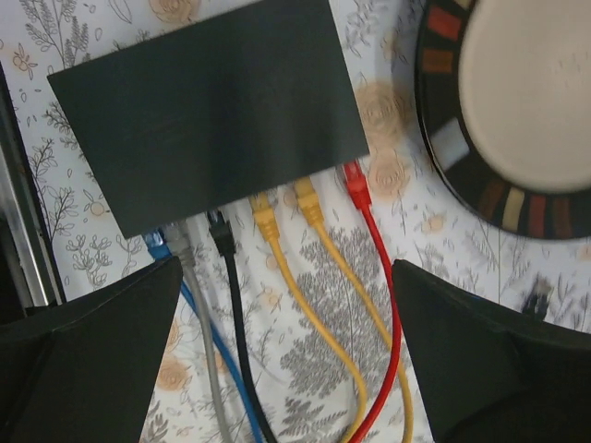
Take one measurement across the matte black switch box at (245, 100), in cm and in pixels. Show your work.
Real size ≈ 15.5 cm
Endpoints: (85, 157), (345, 66)
Apparent size = √((345 - 85)² + (157 - 66)²) = 275 px
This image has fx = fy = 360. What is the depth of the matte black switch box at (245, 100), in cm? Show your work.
Depth = focal length × real size / apparent size = 360 × 15.5 / 275 = 20.3 cm
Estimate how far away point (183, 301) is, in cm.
26.2
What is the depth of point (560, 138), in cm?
23.4
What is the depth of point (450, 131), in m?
0.220
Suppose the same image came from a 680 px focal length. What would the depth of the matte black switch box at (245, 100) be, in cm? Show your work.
Depth = focal length × real size / apparent size = 680 × 15.5 / 275 = 38.3 cm
